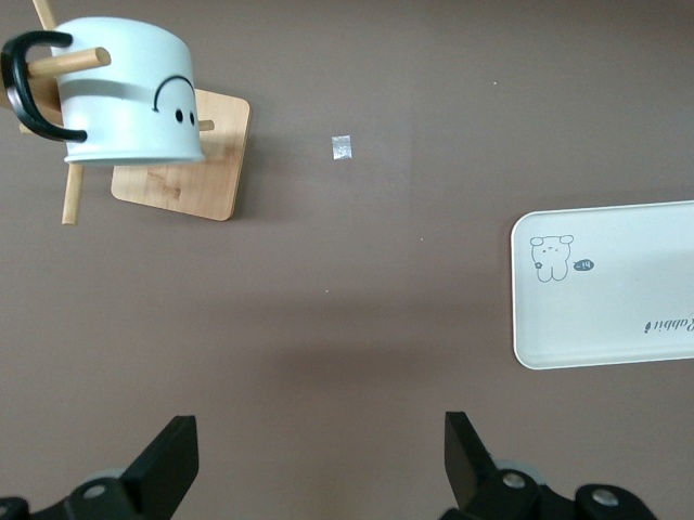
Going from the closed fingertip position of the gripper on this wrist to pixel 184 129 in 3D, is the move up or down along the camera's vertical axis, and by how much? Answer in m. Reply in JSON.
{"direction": "up", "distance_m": 0.160}

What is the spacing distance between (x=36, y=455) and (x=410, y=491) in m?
0.55

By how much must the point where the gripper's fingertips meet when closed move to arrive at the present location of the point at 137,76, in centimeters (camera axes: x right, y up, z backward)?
(-12.8, 18.4, -10.6)

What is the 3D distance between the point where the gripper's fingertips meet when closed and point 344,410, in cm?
45.9

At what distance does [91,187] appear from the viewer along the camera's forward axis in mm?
562

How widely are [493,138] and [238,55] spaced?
0.35m

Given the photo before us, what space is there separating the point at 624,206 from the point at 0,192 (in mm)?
844

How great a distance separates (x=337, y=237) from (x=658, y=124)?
17.95 inches

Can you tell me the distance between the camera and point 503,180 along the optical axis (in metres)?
0.56

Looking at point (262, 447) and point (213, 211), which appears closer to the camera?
point (213, 211)

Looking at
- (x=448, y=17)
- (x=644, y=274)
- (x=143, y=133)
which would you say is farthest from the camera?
(x=644, y=274)

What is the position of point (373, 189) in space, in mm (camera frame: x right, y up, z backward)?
(31, 102, -565)

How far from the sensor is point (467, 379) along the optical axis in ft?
1.95

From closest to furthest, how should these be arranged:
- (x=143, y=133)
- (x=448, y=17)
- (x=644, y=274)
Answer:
(x=143, y=133) → (x=448, y=17) → (x=644, y=274)

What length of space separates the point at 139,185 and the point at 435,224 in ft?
1.31

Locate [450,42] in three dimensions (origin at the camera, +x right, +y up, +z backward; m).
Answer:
(0.131, 0.289, -0.544)

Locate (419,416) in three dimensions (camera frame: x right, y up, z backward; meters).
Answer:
(0.099, -0.218, -0.601)

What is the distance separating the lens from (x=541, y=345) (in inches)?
23.17

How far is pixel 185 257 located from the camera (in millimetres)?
574

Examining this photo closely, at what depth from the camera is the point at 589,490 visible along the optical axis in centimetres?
10.0

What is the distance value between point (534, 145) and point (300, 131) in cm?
31.2

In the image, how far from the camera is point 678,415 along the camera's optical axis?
60.4 cm

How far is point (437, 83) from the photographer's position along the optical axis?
54.9 centimetres

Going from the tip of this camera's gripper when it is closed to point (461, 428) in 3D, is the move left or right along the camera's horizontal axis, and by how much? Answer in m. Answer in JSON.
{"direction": "right", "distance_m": 0.046}

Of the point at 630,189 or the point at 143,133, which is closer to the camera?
the point at 143,133

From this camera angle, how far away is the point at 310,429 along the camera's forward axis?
60.3 cm

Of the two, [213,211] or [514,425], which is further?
[514,425]
